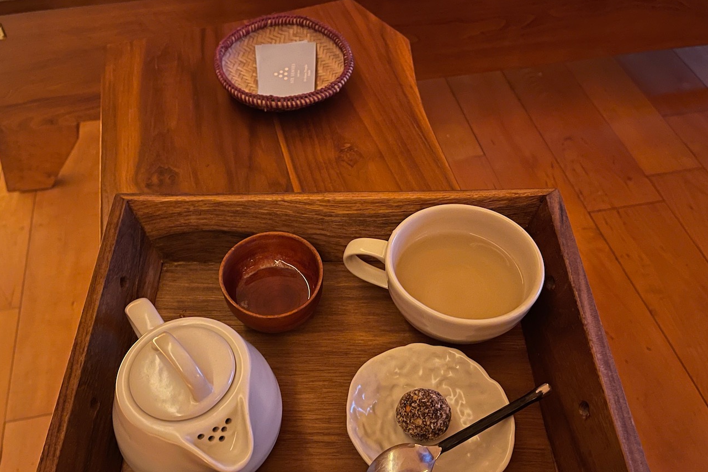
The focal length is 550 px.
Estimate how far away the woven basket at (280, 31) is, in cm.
89.9
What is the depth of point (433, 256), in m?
0.549
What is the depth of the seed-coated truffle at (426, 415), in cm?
50.7
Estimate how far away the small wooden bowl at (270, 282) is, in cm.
59.6
